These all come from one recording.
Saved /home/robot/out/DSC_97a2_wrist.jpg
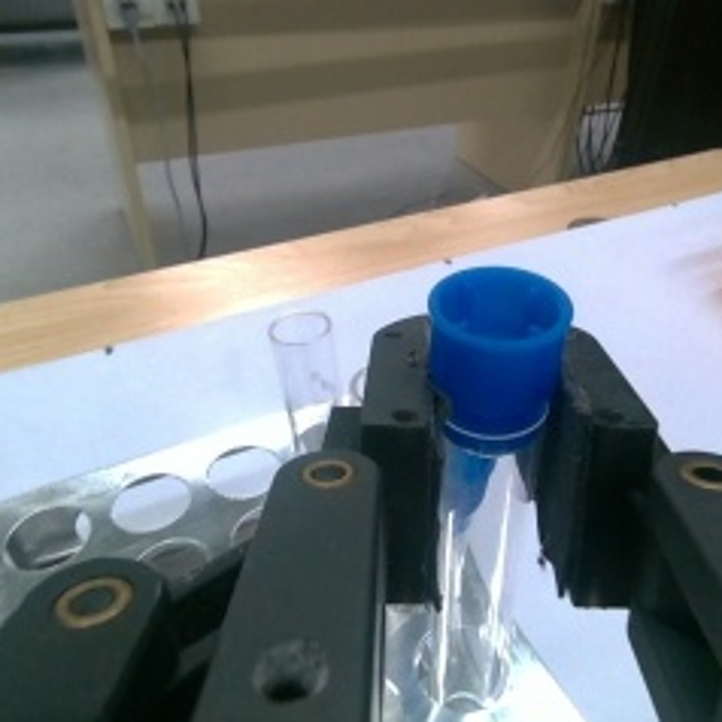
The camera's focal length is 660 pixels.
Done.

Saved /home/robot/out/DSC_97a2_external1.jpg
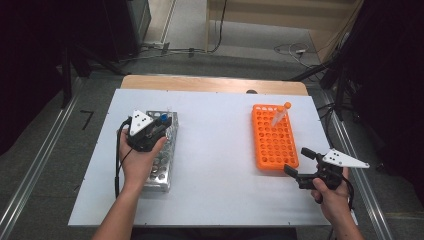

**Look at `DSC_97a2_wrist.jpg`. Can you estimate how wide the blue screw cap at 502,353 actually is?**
1.8 cm

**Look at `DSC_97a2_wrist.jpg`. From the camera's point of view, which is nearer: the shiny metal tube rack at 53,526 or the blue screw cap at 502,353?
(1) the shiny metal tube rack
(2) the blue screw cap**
2

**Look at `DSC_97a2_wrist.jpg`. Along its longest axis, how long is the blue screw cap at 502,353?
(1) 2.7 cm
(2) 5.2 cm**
1

